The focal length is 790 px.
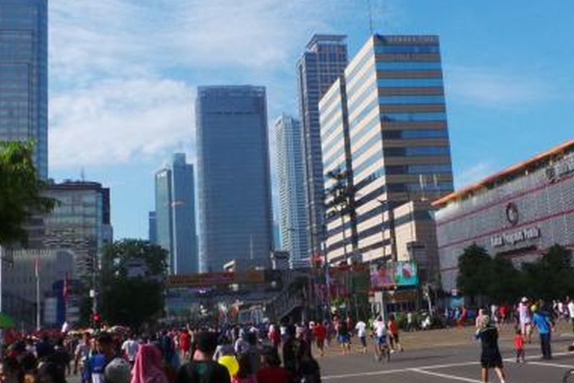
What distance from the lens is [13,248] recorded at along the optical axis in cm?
1715

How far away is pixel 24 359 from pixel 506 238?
75.5m

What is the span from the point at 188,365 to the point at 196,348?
0.25 meters

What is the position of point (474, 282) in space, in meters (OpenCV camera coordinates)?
(16.05, 7.75, 67.78)

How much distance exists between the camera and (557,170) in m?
70.2

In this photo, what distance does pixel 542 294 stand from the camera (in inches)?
2397

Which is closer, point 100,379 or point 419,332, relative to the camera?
point 100,379

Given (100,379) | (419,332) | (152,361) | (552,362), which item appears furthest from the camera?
(419,332)

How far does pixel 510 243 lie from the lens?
7905 centimetres

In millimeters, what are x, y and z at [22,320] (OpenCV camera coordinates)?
(-20362, 9940, 61296)

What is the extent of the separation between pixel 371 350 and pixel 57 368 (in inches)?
1274

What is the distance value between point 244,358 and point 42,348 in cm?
467

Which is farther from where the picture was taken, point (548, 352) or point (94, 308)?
point (94, 308)

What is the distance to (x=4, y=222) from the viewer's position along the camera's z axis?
1476 centimetres

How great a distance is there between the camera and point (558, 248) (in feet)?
207

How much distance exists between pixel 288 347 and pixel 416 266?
65.5 meters

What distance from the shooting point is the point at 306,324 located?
61.6 meters

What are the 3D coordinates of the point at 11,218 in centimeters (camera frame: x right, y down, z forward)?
(-514, 51, 1485)

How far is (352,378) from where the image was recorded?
23.5 metres

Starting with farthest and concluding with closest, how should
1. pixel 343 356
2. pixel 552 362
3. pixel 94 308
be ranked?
pixel 94 308
pixel 343 356
pixel 552 362

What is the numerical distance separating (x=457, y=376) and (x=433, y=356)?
9.59 m

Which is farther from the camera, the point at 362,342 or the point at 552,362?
the point at 362,342

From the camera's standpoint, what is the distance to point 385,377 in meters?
22.9
